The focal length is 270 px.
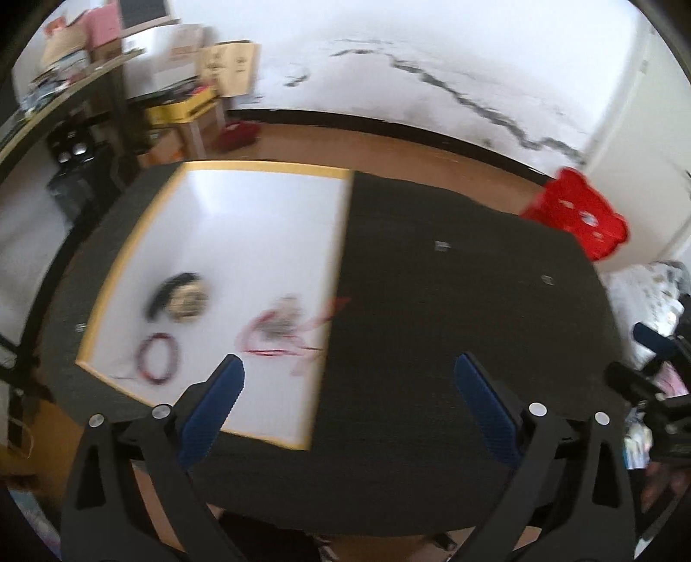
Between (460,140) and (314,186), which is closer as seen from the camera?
(314,186)

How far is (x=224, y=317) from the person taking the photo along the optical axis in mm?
305

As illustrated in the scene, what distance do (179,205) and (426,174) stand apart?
49.67 inches

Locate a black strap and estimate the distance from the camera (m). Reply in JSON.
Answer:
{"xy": [160, 294], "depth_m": 0.285}

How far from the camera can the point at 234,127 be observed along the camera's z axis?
4.029 ft

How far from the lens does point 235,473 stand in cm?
21.2

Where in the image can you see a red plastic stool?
(577, 213)

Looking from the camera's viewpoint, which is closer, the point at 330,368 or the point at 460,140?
the point at 330,368

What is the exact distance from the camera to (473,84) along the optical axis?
106.2cm

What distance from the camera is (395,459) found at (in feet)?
0.792

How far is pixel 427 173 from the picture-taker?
1296 millimetres

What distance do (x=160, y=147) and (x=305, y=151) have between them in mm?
751

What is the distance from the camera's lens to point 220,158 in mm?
1210

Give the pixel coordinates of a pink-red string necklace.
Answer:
(281,328)

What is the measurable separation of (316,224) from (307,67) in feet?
4.384

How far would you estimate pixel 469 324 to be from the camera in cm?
34.0

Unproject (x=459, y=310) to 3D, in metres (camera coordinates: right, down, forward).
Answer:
(0.159, 0.042, 0.350)

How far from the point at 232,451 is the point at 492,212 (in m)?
0.598

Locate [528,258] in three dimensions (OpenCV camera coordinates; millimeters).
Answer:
(354, -42, 426)

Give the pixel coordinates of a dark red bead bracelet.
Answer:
(158, 359)

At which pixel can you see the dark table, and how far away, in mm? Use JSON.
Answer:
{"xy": [454, 302], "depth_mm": 357}

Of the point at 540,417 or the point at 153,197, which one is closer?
the point at 540,417
